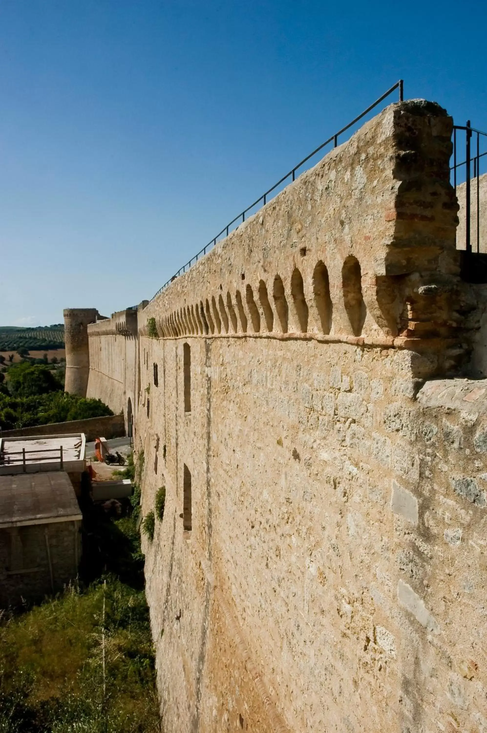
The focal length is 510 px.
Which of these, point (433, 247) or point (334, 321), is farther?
point (334, 321)

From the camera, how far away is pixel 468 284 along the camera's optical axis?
312cm

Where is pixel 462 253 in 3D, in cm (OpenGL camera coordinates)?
(137, 71, -321)

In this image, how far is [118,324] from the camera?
2800cm

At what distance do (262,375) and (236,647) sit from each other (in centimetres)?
333

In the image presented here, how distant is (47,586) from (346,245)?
13.4 m

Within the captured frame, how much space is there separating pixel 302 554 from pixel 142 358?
1725 centimetres

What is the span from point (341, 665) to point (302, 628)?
2.30ft

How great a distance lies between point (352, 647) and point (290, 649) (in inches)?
50.8

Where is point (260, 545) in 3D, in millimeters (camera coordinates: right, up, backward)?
(180, -1927, -5523)

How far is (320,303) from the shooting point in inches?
154

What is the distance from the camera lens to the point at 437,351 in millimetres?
3031

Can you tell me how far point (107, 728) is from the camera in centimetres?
900

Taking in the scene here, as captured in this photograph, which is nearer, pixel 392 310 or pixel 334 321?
pixel 392 310

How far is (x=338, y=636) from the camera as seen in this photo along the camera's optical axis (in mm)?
3750

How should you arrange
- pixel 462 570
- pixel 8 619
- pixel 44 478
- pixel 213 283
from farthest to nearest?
1. pixel 44 478
2. pixel 8 619
3. pixel 213 283
4. pixel 462 570

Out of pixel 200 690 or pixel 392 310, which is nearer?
pixel 392 310

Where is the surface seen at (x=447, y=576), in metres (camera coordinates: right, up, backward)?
(1.06, -1.09, -2.65)

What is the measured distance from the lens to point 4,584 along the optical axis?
43.5ft

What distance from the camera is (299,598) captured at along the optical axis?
14.6ft

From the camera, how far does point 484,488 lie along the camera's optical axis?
2416 mm

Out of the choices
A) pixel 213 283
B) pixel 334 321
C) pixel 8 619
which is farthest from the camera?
pixel 8 619

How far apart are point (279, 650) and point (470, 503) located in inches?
127
